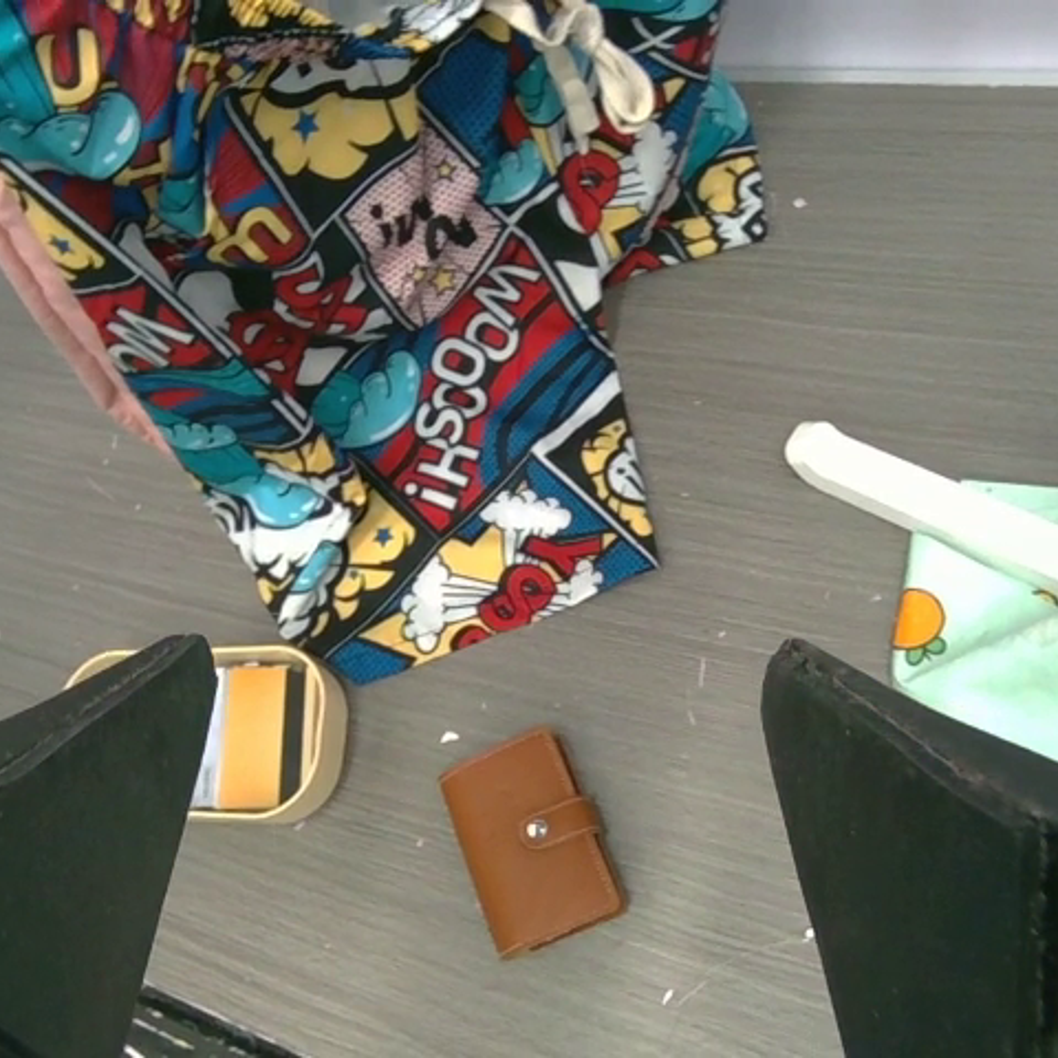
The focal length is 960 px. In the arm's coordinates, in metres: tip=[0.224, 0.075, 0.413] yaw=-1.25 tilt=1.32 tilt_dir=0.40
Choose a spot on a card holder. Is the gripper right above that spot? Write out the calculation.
Card holder: at (527, 821)
Spot straight below the gripper: (706, 884)
Offset right in the image ~ -0.089 m
Offset up in the image ~ 0.032 m
Image right, in the arm's axes = (cos(yaw), sin(yaw)) = (cos(-1.25), sin(-1.25)) = (0.315, -0.949)
Image up, in the arm's axes = (-sin(yaw), cos(yaw)) = (0.949, 0.315)
Move = offset right * image right + offset up * image up = -0.089 * (0.315, -0.949) + 0.032 * (0.949, 0.315) = (0.002, 0.095) m
Goal = tip + move = (0.224, 0.075) + (0.002, 0.095) = (0.226, 0.170) m
Distance to move = sqrt(0.002**2 + 0.095**2) = 0.095 m
Lined up (within 0.02 m)? 0.095 >= 0.02, so no
